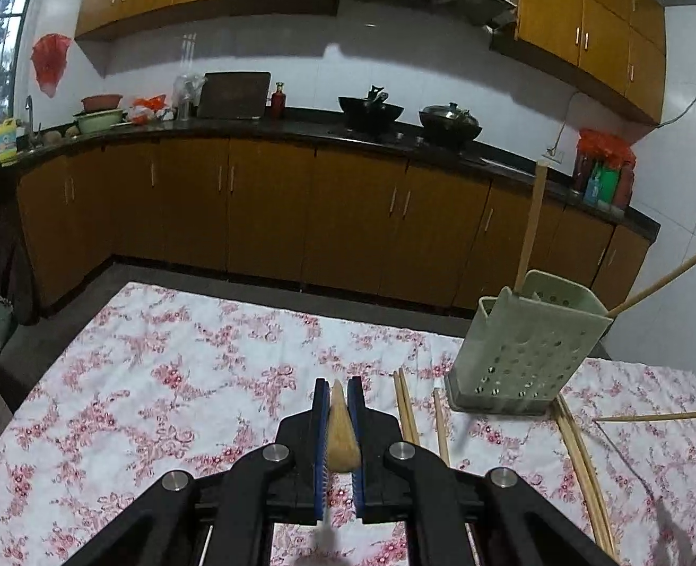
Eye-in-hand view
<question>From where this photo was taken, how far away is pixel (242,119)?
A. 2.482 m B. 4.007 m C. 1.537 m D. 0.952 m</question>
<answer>C</answer>
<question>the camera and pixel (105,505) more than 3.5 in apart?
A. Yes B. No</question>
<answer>A</answer>
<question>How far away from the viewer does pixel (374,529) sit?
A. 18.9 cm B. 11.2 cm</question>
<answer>A</answer>
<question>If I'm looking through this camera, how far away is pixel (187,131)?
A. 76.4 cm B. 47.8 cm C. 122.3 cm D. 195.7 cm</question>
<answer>C</answer>
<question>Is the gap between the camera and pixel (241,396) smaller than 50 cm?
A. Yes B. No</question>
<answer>A</answer>
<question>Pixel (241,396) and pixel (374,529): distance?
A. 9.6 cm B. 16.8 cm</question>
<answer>B</answer>
